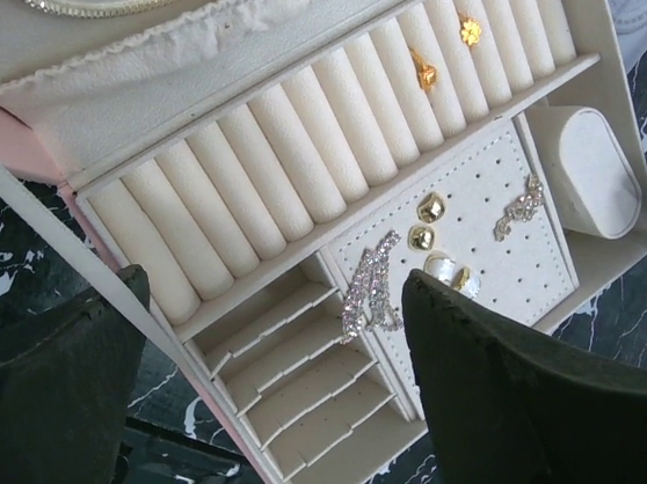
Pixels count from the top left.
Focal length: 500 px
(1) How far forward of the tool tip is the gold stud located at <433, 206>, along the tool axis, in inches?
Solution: Roughly 2.1 in.
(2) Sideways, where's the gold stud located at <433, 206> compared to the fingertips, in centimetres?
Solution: It's 6.7 cm right.
